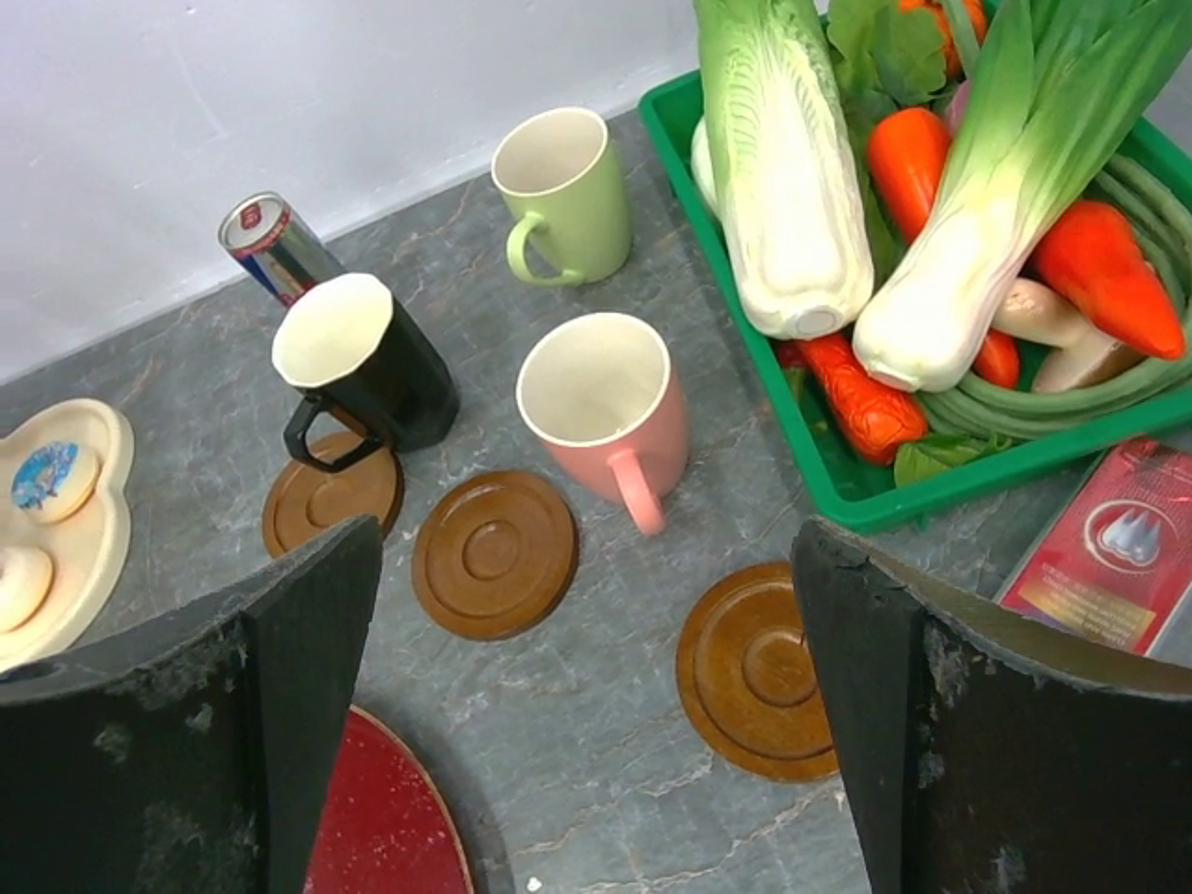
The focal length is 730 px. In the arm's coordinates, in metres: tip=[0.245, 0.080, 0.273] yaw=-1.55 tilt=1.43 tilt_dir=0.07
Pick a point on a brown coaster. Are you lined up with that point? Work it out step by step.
Brown coaster: pixel (751, 697)
Spot straight below the gripper: (751, 734)
Offset right in the image ≈ 0.002 m
Offset up in the image ≈ 0.017 m
Image right, in the arm's axes = (cos(yaw), sin(yaw)) = (cos(-1.55), sin(-1.55)) = (0.021, -1.000)
Image up, in the arm's axes = (-sin(yaw), cos(yaw)) = (1.000, 0.021)
Move = offset right × image right + offset up × image up = 0.002 × (0.021, -1.000) + 0.017 × (1.000, 0.021) = (0.017, -0.002) m
New position = tip + move = (0.245, 0.080) + (0.017, -0.002) = (0.262, 0.078) m
Distance to move = √(0.017² + (-0.002)²) = 0.017 m
Lined up (within 0.02 m)? 0.017 < 0.02, so yes
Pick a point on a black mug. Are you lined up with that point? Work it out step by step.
Black mug: pixel (349, 345)
Spot straight below the gripper: (751, 734)
Offset right in the image ≈ -0.196 m
Offset up in the image ≈ 0.213 m
Image right, in the arm's axes = (cos(yaw), sin(yaw)) = (cos(-1.55), sin(-1.55)) = (0.021, -1.000)
Image up, in the arm's axes = (-sin(yaw), cos(yaw)) = (1.000, 0.021)
Move = offset right × image right + offset up × image up = -0.196 × (0.021, -1.000) + 0.213 × (1.000, 0.021) = (0.209, 0.200) m
New position = tip + move = (0.245, 0.080) + (0.209, 0.200) = (0.454, 0.280) m
Distance to move = √(0.209² + 0.200²) = 0.289 m
Lined up (within 0.02 m)? 0.289 ≥ 0.02, so no
